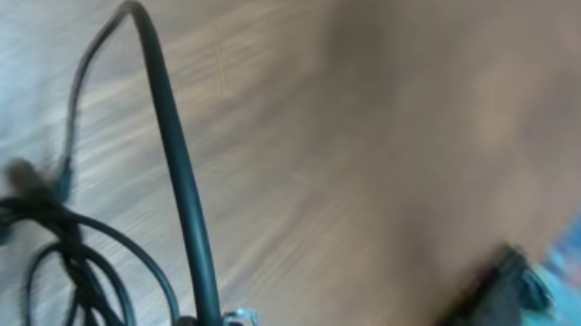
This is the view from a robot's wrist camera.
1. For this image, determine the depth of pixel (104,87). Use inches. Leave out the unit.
12.7
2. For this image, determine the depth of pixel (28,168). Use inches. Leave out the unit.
11.5
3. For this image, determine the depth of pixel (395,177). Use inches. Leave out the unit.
19.6
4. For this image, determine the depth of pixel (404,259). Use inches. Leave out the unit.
20.0
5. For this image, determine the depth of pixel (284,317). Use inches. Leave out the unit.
16.5
